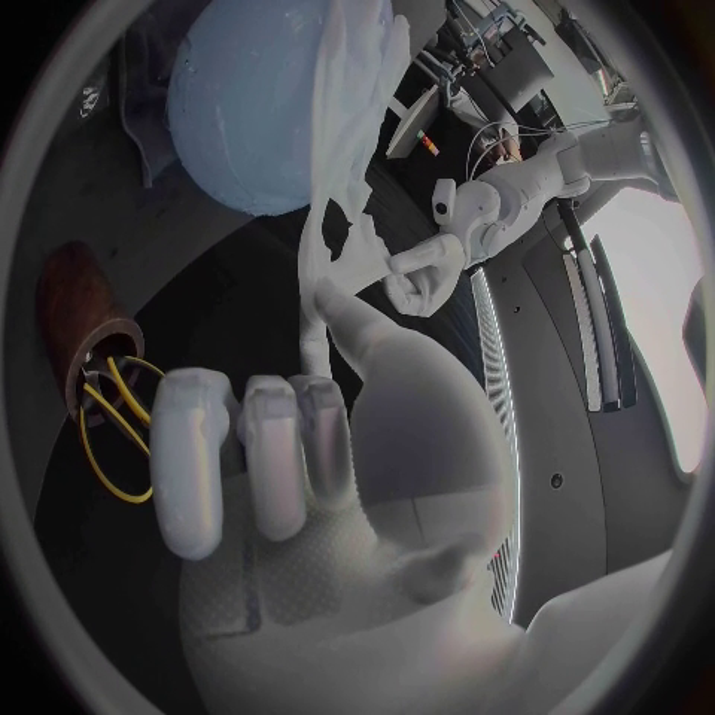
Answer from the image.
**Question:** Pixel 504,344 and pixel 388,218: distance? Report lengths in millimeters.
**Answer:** 1321 mm.

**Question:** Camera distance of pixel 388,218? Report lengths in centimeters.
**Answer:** 133.7 cm.

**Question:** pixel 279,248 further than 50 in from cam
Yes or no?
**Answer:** No.

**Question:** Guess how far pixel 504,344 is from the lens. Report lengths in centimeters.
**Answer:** 147.7 cm.

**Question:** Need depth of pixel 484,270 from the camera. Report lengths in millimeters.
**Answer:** 2077 mm.

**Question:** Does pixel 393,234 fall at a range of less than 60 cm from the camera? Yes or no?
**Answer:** No.

